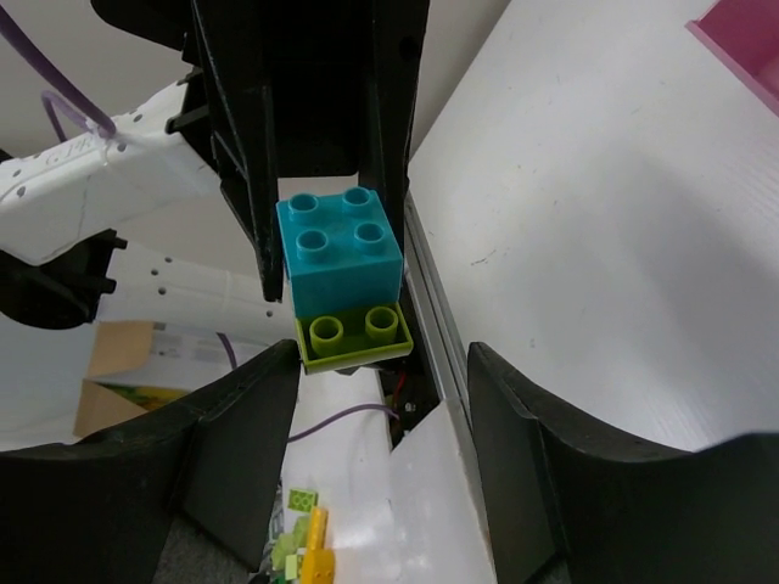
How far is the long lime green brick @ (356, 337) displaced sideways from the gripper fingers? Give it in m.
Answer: left: 0.007 m
